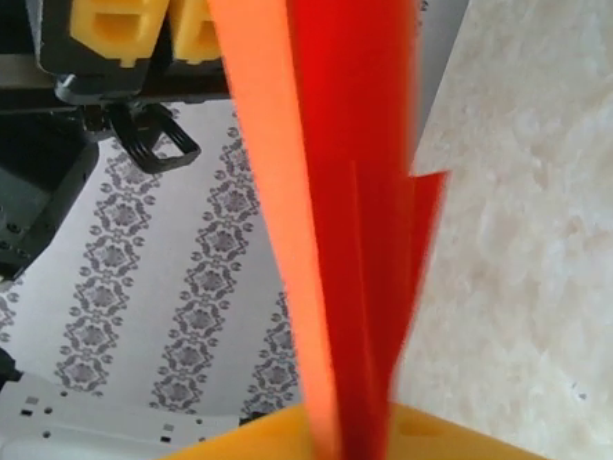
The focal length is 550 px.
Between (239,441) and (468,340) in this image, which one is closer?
(239,441)

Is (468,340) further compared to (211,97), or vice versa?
(468,340)

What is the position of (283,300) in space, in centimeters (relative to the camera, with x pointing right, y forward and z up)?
(-3.1, 78.5, -10.0)

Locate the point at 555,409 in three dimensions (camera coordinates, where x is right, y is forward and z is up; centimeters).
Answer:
(15.2, 32.1, -11.0)

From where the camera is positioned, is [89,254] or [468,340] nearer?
[468,340]

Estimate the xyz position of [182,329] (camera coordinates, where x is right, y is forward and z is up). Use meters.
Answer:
(-0.173, 0.782, -0.140)

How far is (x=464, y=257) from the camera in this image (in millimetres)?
491

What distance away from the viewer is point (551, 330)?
0.345m

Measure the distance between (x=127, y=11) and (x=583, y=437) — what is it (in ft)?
1.008

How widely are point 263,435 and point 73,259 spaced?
0.728 m

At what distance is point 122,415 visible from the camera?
0.452 metres

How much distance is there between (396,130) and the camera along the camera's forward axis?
0.198 feet

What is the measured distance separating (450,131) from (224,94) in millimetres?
477

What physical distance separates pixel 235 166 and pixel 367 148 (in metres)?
0.682

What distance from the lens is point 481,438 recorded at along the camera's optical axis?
0.243 ft

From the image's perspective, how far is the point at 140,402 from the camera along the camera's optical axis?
2.638ft

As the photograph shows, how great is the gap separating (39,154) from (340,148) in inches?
9.08

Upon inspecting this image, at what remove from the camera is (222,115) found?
2.339ft

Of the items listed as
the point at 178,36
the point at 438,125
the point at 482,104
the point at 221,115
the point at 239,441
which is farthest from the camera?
the point at 221,115

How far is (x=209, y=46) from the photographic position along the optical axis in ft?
0.455

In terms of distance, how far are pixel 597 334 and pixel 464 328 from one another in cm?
15.6

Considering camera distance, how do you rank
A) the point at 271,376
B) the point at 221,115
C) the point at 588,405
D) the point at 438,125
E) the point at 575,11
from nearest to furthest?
the point at 588,405
the point at 575,11
the point at 438,125
the point at 221,115
the point at 271,376

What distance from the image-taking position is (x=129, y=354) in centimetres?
78.3
